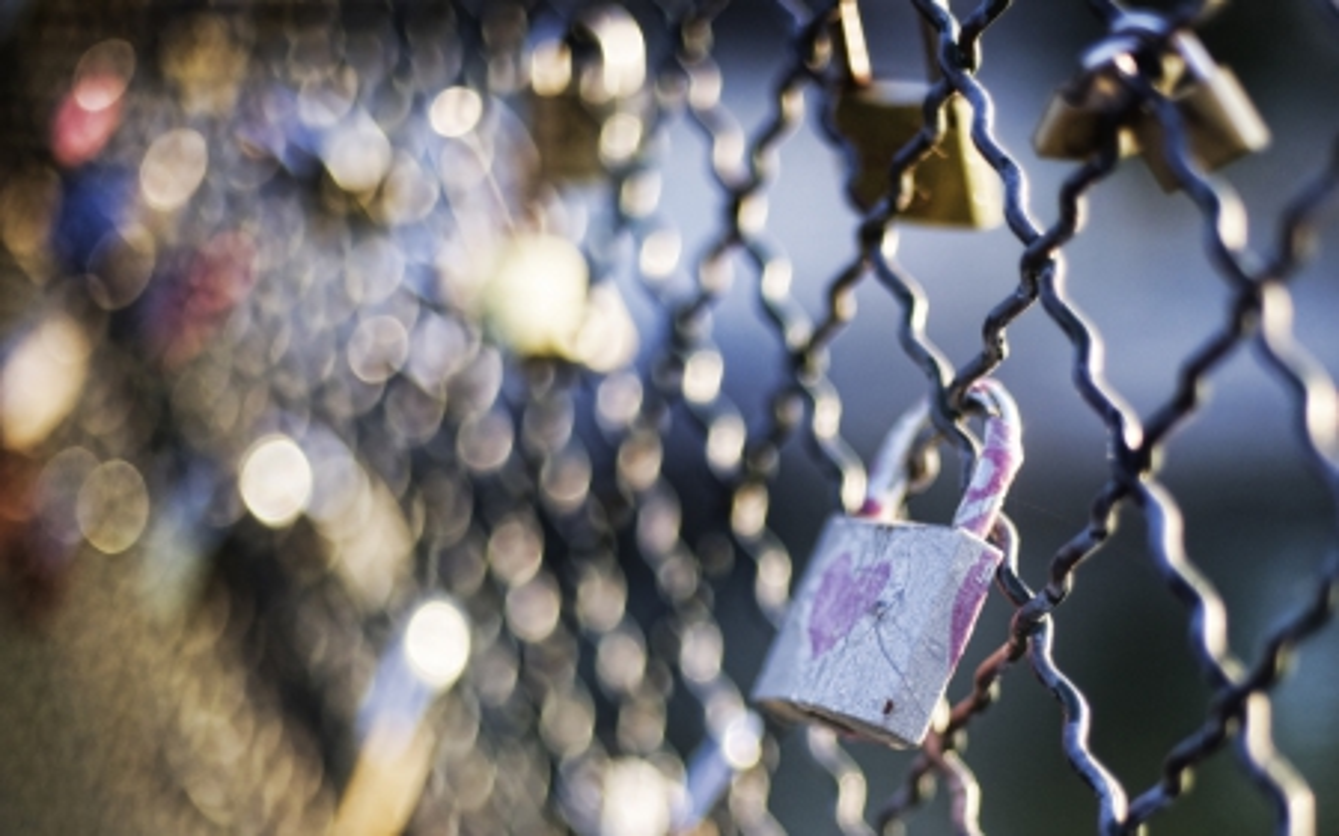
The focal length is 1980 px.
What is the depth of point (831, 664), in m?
0.382
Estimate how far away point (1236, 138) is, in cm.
35.8
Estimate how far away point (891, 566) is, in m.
0.380
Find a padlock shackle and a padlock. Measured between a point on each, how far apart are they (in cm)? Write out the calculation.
Padlock shackle: at (983, 471), depth ≈ 37.6 cm
Padlock: at (894, 599), depth ≈ 37.5 cm
Difference in the image plane ≈ 3.0 cm
Depth difference = 37.6 − 37.5 = 0.1 cm
Total distance = √(difference in the image plane² + depth difference²) = √(3.0² + 0.1²) = 3.0 cm
